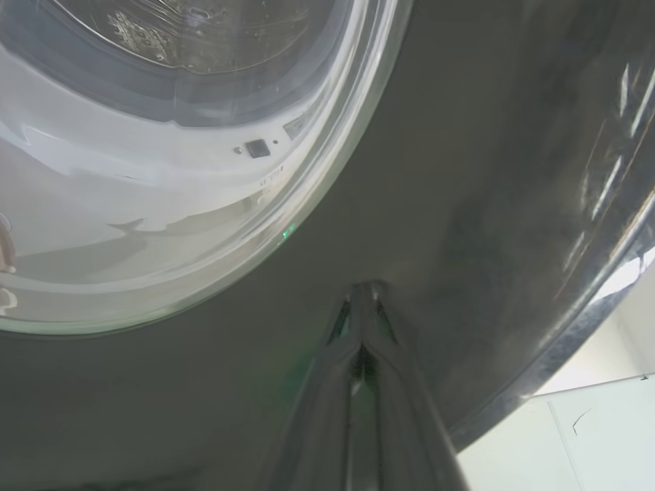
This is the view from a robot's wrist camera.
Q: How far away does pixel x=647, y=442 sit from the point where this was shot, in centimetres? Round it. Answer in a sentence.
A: The depth is 109 cm.
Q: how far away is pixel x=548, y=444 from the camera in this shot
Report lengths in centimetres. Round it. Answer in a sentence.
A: The camera is 119 cm from pixel x=548, y=444.
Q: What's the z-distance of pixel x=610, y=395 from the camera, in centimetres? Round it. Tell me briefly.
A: Looks like 121 cm.
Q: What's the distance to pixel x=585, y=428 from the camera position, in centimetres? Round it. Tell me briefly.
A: 118 cm or so.
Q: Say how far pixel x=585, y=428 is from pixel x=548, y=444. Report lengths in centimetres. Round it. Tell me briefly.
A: Looks like 16 cm.
